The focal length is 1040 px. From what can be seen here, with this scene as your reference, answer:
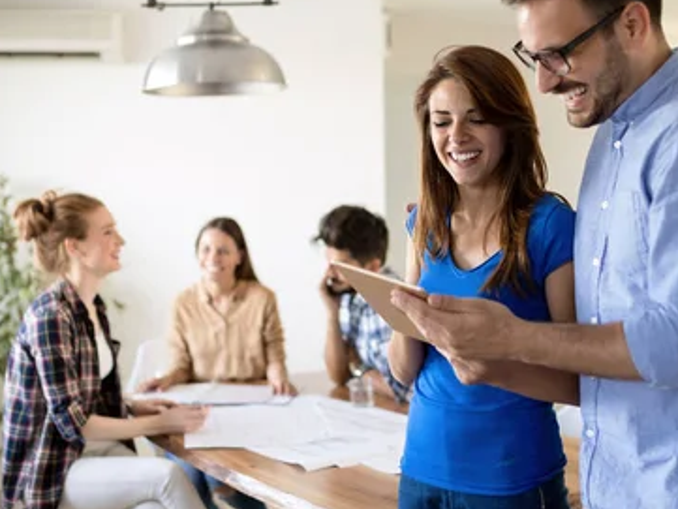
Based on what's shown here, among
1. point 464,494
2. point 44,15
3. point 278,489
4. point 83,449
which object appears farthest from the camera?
point 44,15

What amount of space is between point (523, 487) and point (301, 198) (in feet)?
12.7

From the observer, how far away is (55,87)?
17.2 ft

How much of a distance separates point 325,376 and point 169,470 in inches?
39.1

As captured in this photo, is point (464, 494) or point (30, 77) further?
point (30, 77)

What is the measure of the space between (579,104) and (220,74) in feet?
5.59

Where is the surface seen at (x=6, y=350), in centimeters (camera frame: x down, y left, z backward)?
(43, 150, -471)

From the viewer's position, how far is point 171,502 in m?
2.92

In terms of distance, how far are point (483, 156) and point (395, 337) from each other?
0.34m

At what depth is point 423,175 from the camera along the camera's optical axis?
1796 millimetres

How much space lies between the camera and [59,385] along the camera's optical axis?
2.85 metres

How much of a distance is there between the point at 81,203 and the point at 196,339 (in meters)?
0.81

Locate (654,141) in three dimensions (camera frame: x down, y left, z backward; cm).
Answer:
(-14, -40, -133)

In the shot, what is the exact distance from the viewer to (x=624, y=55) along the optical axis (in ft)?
4.58

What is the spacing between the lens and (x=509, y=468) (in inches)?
64.3

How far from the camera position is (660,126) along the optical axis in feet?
4.36

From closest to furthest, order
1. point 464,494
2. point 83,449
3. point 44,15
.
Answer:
point 464,494 → point 83,449 → point 44,15

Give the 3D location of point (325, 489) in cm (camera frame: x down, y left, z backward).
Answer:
(53, 3, -235)

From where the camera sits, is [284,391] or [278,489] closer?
[278,489]

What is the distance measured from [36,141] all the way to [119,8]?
78 centimetres

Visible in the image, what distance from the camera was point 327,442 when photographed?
109 inches

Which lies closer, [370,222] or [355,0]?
[370,222]

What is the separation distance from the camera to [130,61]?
5290 mm
